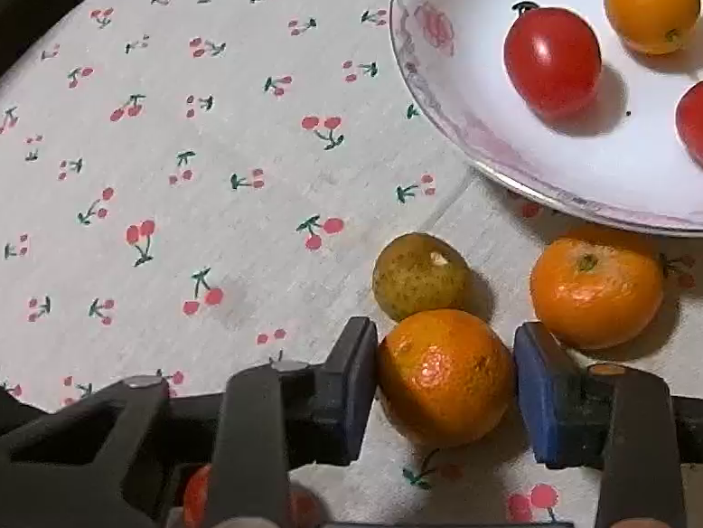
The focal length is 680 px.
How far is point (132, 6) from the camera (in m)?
0.303
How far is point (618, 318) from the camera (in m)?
0.157
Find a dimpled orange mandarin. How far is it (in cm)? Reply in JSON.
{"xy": [445, 375], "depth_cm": 13.0}
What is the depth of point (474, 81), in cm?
21.7
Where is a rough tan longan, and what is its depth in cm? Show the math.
Pixel: (421, 276)
Endpoints: (372, 283), (466, 264)
Span in the image = sqrt((466 - 372)**2 + (283 - 264)**2) = 96 px
True span ~ 2.5 cm
Distance = focal length * true span / span in the image = 680 * 2.5 / 96 = 17.7 cm
